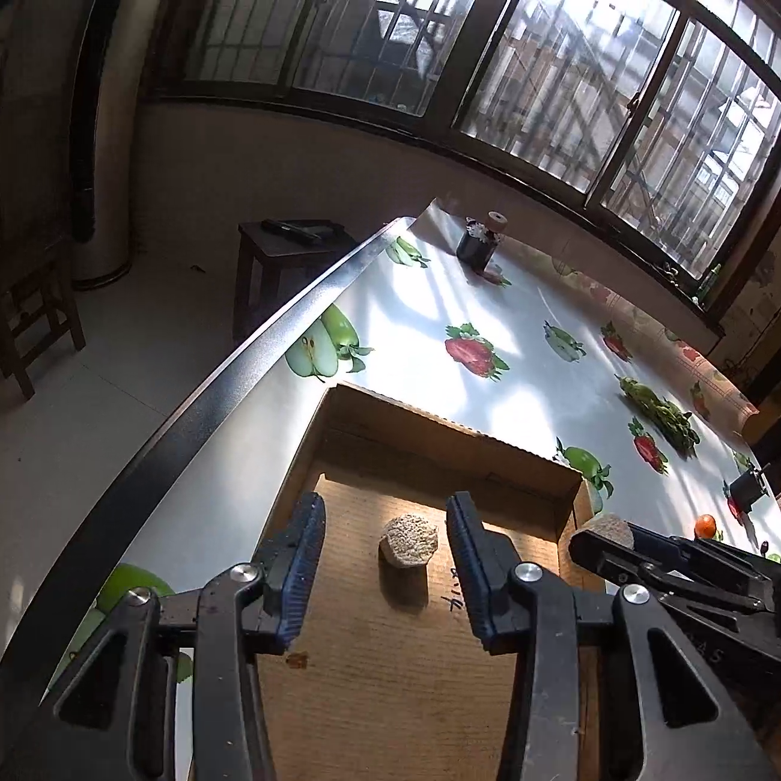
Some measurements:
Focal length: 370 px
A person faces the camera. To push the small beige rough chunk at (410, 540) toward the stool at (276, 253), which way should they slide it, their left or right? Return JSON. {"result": "right"}
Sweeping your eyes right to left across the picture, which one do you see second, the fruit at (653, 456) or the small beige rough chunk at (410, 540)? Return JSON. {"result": "the small beige rough chunk"}
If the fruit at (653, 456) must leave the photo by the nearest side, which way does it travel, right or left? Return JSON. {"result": "right"}
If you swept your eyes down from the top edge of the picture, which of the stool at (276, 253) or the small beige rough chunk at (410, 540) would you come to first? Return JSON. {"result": "the stool"}
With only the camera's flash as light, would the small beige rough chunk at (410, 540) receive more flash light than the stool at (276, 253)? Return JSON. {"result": "yes"}
